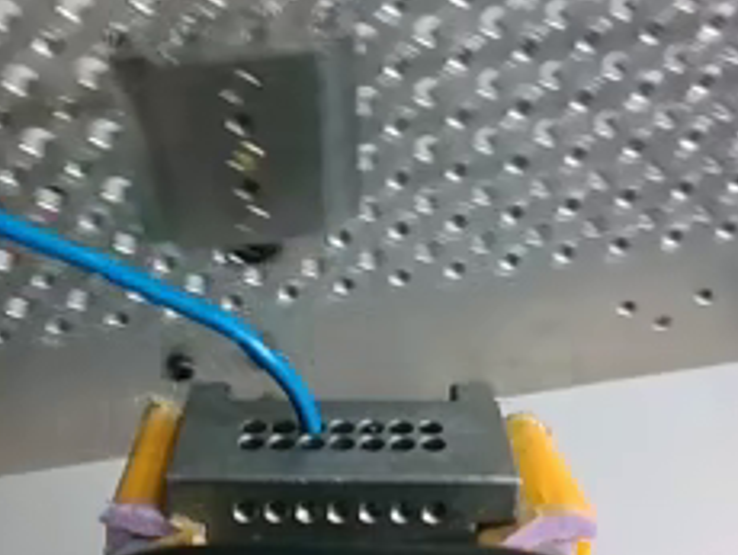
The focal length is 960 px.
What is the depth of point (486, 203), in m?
0.33
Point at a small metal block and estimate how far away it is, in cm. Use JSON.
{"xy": [405, 473], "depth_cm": 11.2}
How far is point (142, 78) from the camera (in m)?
0.17
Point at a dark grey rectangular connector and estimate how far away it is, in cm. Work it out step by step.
Pixel: (245, 117)
Edges: (150, 155), (355, 137)
Size in pixels = sqrt((355 - 150)^2 + (155 - 137)^2) = 206 px
Real size ≈ 3.8 cm
Depth = focal length * real size / size in pixels = 960 * 3.8 / 206 = 17.7 cm
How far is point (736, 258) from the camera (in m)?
0.36
